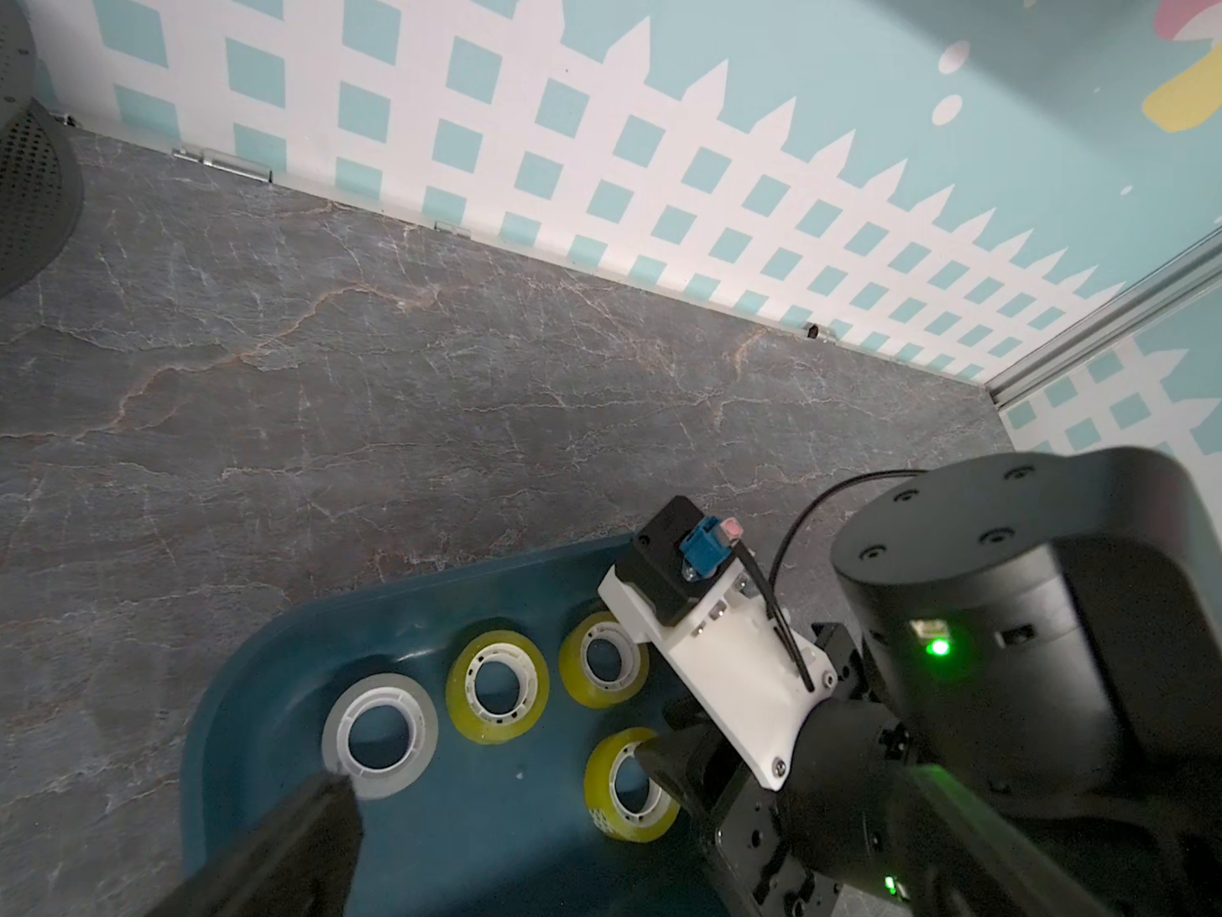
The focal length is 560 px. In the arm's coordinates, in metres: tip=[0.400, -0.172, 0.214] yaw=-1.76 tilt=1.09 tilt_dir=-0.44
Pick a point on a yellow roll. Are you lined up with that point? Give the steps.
Yellow roll: pixel (601, 694)
Going straight down, the gripper lands at: (419, 844)
Error right in the image ≈ 0.078 m
Error up in the image ≈ 0.065 m
Image right, in the arm's axes = (cos(yaw), sin(yaw)) = (cos(-1.76), sin(-1.76)) = (-0.188, -0.982)
Image up, in the arm's axes = (-sin(yaw), cos(yaw)) = (0.982, -0.188)
Move = error right · image right + error up · image up = 0.078 · (-0.188, -0.982) + 0.065 · (0.982, -0.188) = (0.049, -0.089) m
Target = tip + move = (0.400, -0.172) + (0.049, -0.089) = (0.449, -0.261) m
Length of the move = √(0.049² + (-0.089)²) = 0.102 m
Lined up (within 0.02 m)? 0.102 ≥ 0.02, so no
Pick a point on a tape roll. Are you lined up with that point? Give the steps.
Tape roll: pixel (488, 728)
Going straight down, the gripper lands at: (419, 844)
Error right in the image ≈ 0.021 m
Error up in the image ≈ 0.044 m
Image right, in the arm's axes = (cos(yaw), sin(yaw)) = (cos(-1.76), sin(-1.76)) = (-0.188, -0.982)
Image up, in the arm's axes = (-sin(yaw), cos(yaw)) = (0.982, -0.188)
Move = error right · image right + error up · image up = 0.021 · (-0.188, -0.982) + 0.044 · (0.982, -0.188) = (0.039, -0.029) m
Target = tip + move = (0.400, -0.172) + (0.039, -0.029) = (0.439, -0.201) m
Length of the move = √(0.039² + (-0.029)²) = 0.049 m
Lined up (within 0.02 m)? 0.049 ≥ 0.02, so no
